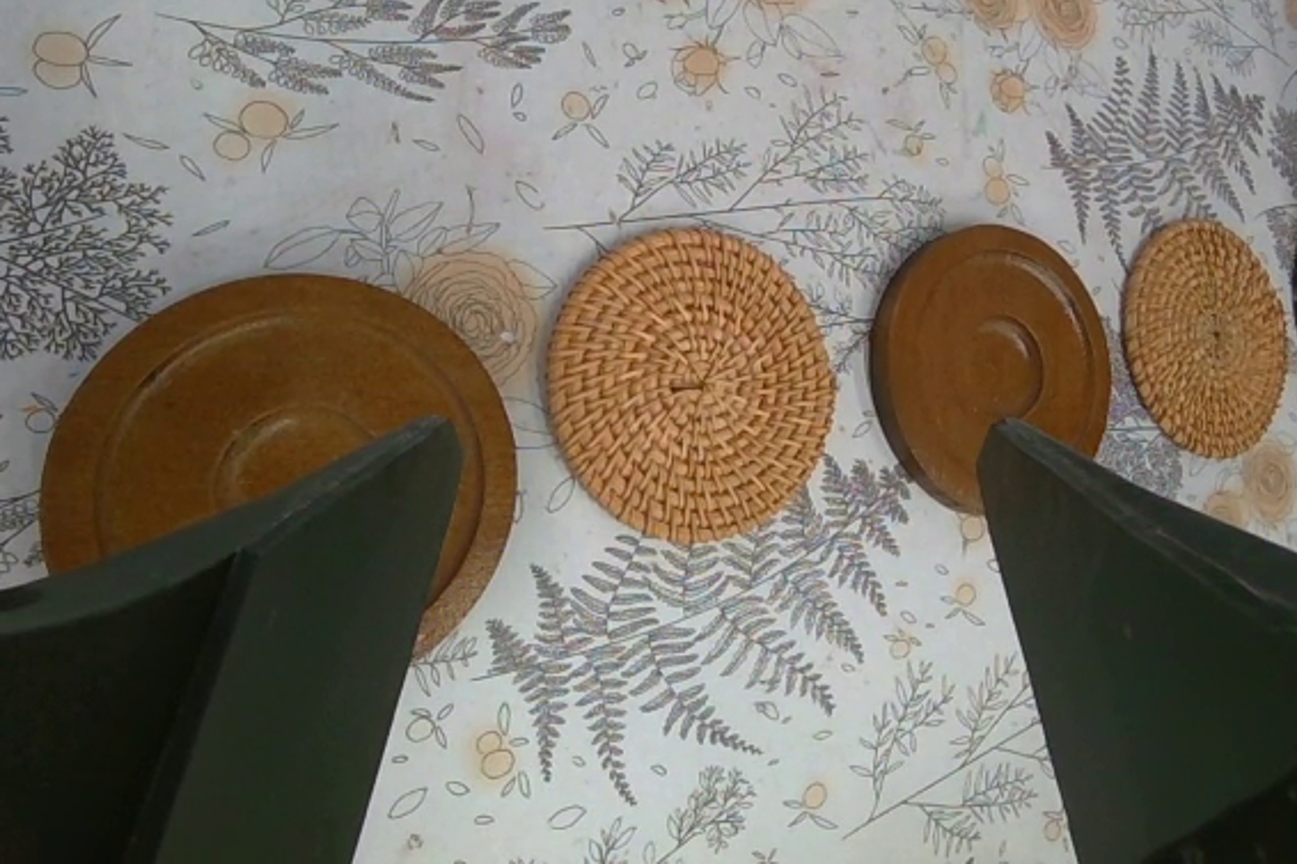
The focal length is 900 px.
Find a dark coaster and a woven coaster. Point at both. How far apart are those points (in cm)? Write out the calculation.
Dark coaster: at (991, 335), depth ≈ 33.7 cm
Woven coaster: at (690, 381), depth ≈ 28.1 cm
Gap in the image plane ≈ 11.1 cm
Depth gap = 33.7 - 28.1 = 5.6 cm
Straight-line distance = √(gap in the image plane² + depth gap²) = √(11.1² + 5.6²) = 12.4 cm
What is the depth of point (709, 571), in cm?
28.2
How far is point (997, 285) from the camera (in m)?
0.338
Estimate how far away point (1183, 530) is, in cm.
9.6
